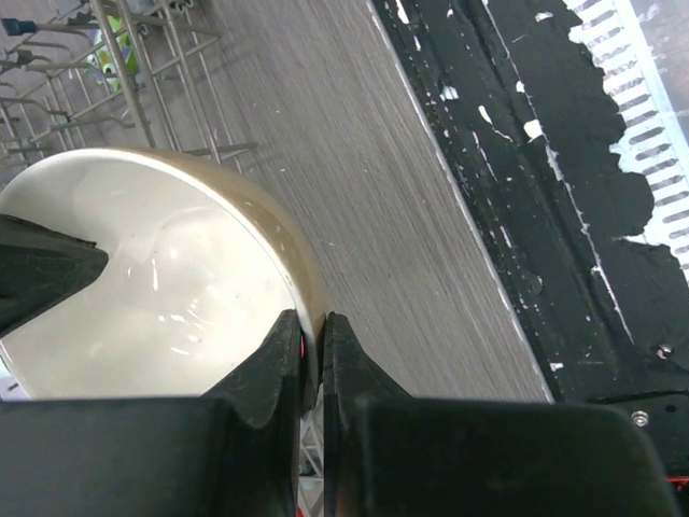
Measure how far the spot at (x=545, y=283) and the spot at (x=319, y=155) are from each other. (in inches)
8.0
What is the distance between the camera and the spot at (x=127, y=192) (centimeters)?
15.8
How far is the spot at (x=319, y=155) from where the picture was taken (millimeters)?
393
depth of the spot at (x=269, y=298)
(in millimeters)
180
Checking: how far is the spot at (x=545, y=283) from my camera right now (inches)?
13.8
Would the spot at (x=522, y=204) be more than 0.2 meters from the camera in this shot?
Yes
